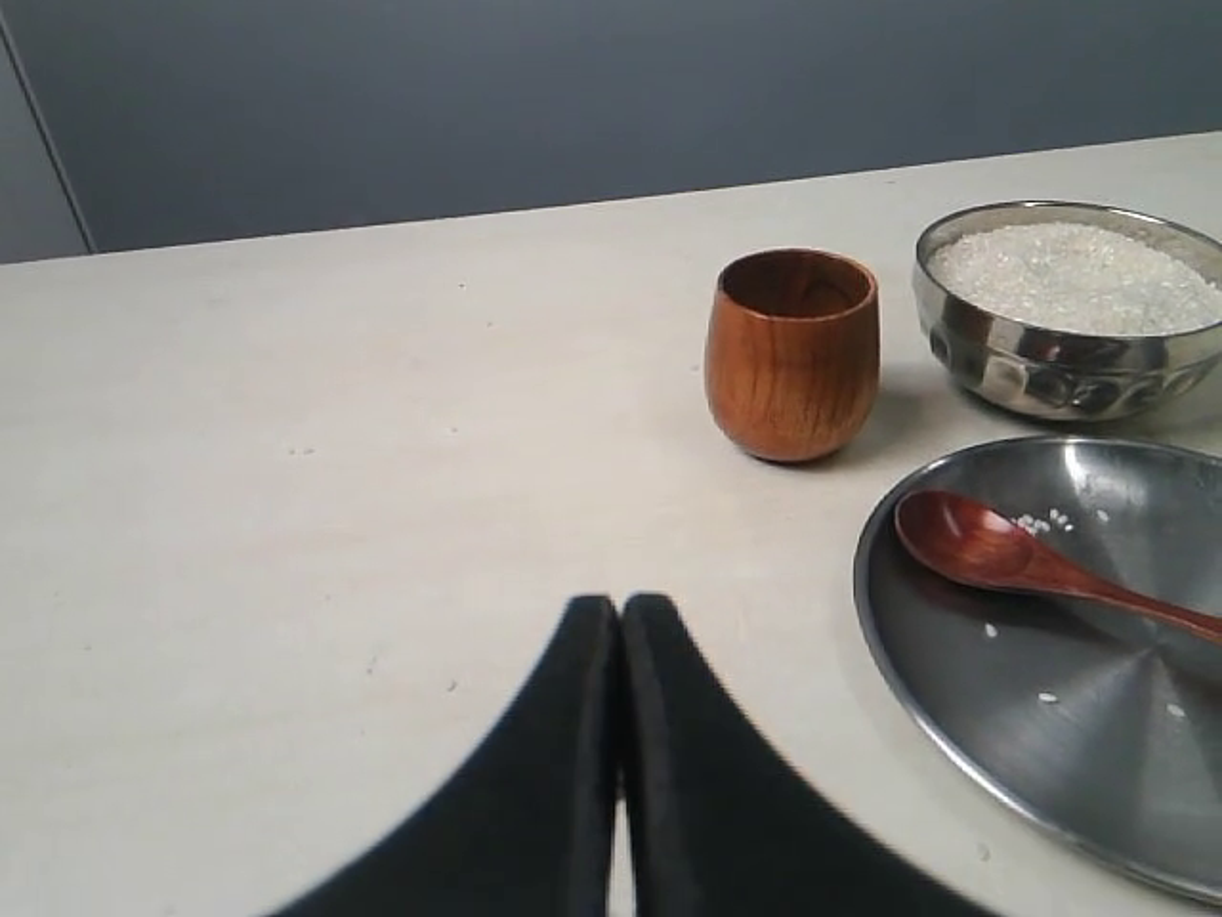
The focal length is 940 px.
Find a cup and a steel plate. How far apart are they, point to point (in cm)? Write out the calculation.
Cup: at (791, 348), depth ≈ 37.0 cm
Steel plate: at (1079, 707), depth ≈ 30.4 cm
Difference across the image ≈ 14.3 cm
Depth difference = 37.0 - 30.4 = 6.6 cm
Straight-line distance = √(difference across the image² + depth difference²) = √(14.3² + 6.6²) = 15.7 cm
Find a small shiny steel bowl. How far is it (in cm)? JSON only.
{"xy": [1045, 373], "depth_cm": 38.6}
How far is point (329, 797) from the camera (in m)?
0.294
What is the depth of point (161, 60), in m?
0.878
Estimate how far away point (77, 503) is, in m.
0.421
